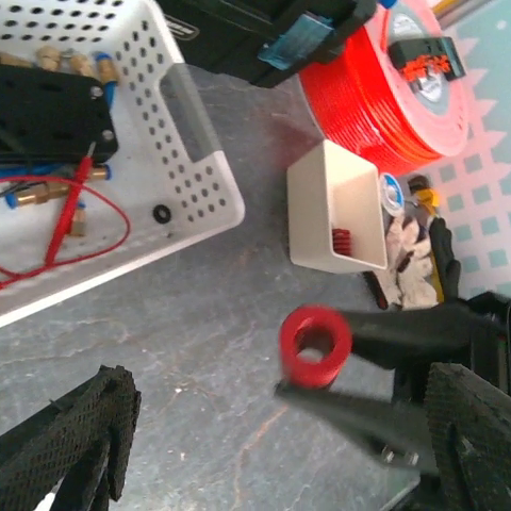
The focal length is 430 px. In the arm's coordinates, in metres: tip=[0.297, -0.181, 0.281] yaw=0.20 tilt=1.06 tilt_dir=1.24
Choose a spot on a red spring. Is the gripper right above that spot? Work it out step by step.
Red spring: at (314, 327)
Going straight down, the gripper lands at: (20, 440)
Offset right in the picture ≈ 0.058 m
Offset up in the picture ≈ 0.042 m
Picture right, in the arm's axes = (cos(yaw), sin(yaw)) = (cos(0.20), sin(0.20)) = (0.980, 0.199)
Picture up, in the arm's axes = (-sin(yaw), cos(yaw)) = (-0.199, 0.980)
Move = offset right * picture right + offset up * picture up = 0.058 * (0.980, 0.199) + 0.042 * (-0.199, 0.980) = (0.048, 0.053) m
New position = tip + move = (0.297, -0.181) + (0.048, 0.053) = (0.345, -0.128) m
Length of the move = sqrt(0.048^2 + 0.053^2) = 0.072 m
Lined up (within 0.02 m)? 0.072 >= 0.02, so no
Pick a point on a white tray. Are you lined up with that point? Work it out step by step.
White tray: at (155, 170)
Going straight down, the gripper lands at: (20, 440)
Offset right in the picture ≈ 0.058 m
Offset up in the picture ≈ 0.241 m
Picture right, in the arm's axes = (cos(yaw), sin(yaw)) = (cos(0.20), sin(0.20)) = (0.980, 0.199)
Picture up, in the arm's axes = (-sin(yaw), cos(yaw)) = (-0.199, 0.980)
Move = offset right * picture right + offset up * picture up = 0.058 * (0.980, 0.199) + 0.241 * (-0.199, 0.980) = (0.009, 0.248) m
New position = tip + move = (0.297, -0.181) + (0.009, 0.248) = (0.306, 0.067) m
Length of the move = sqrt(0.009^2 + 0.248^2) = 0.248 m
Lined up (within 0.02 m)? 0.248 >= 0.02, so no
